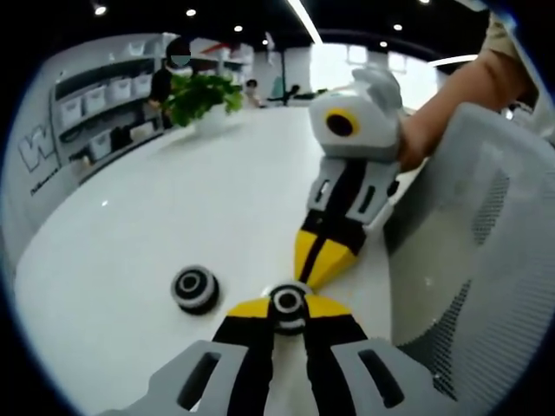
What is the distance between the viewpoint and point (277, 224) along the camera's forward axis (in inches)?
8.66

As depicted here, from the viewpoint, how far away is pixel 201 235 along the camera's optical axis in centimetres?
20.8

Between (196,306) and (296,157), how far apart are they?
354 millimetres

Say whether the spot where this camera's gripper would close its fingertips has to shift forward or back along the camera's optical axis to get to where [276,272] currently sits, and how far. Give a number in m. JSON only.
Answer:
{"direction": "forward", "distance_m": 0.050}

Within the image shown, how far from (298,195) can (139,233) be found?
25.0 cm

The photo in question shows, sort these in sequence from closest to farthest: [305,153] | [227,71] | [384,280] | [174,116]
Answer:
[384,280], [305,153], [174,116], [227,71]

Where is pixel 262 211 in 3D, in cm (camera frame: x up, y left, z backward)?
(0.1, 2.7, -24.1)

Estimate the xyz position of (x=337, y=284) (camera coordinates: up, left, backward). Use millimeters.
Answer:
(-64, -49, -151)

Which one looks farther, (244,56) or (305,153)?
(244,56)

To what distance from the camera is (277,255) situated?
18.2 cm

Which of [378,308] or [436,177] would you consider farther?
[436,177]

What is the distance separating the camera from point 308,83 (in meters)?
3.88

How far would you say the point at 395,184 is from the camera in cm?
13.3

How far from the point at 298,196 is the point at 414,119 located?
196mm

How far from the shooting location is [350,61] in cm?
328.3

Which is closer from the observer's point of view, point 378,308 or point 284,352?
point 284,352

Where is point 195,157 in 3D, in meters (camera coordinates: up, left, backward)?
(0.154, 0.244, -0.456)

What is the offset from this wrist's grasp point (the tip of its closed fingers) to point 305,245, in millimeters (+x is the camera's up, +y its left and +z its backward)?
(31, -15, -35)

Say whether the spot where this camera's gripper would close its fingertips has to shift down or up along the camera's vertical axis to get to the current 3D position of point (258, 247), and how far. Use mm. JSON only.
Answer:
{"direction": "up", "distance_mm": 22}

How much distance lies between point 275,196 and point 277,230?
0.07m

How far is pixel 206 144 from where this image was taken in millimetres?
558

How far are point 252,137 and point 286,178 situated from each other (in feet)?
1.12

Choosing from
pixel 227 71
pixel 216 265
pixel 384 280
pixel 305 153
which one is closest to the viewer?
pixel 384 280

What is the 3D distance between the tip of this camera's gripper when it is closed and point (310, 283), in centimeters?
2.6

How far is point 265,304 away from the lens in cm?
9.8

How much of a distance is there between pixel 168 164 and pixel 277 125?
0.48 m

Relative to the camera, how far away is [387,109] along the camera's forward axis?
11.1 cm
